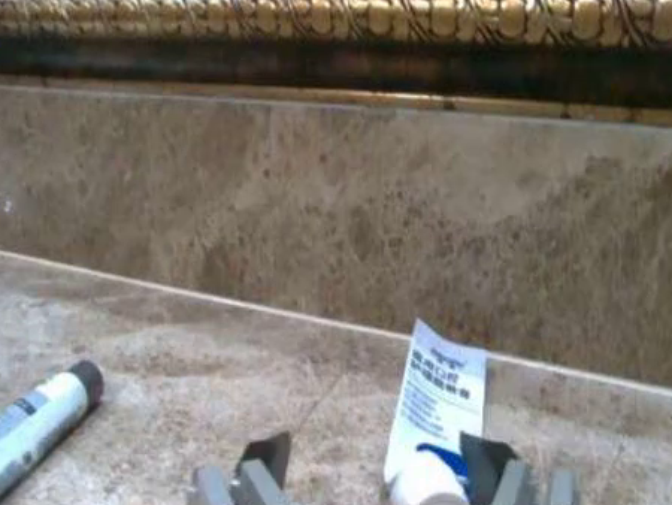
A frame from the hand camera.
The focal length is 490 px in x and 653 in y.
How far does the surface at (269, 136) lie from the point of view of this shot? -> 0.364 meters
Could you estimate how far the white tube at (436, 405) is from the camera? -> 0.274 meters
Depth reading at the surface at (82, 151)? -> 0.430 meters
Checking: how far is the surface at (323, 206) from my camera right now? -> 0.359 meters
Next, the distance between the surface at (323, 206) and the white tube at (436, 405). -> 0.141 meters
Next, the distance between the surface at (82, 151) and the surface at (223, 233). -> 0.142 meters
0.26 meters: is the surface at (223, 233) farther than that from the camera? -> Yes
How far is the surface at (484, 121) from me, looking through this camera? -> 0.309 meters
